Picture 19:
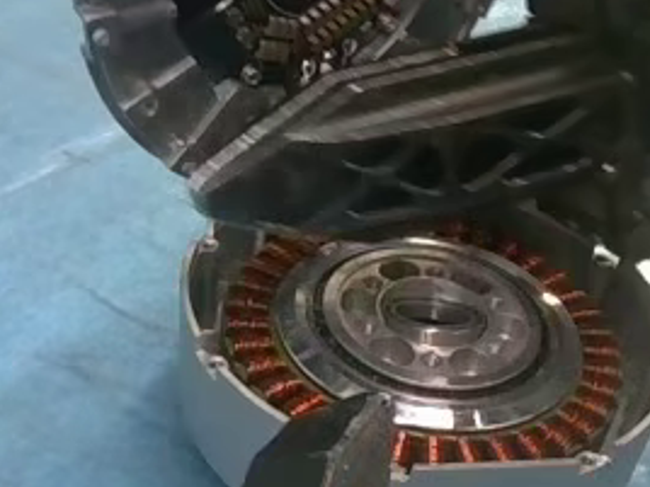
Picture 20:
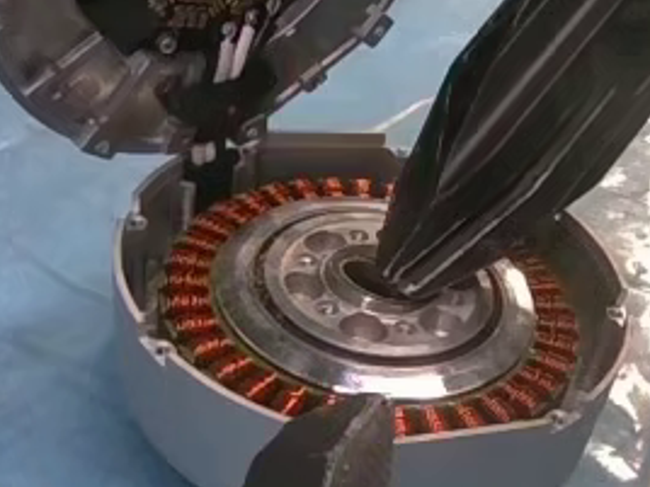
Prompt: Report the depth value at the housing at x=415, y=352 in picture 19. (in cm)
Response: 16.8

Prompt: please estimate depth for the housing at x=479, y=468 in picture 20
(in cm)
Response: 14.9

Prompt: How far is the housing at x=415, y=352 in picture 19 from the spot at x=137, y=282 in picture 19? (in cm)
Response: 8.3

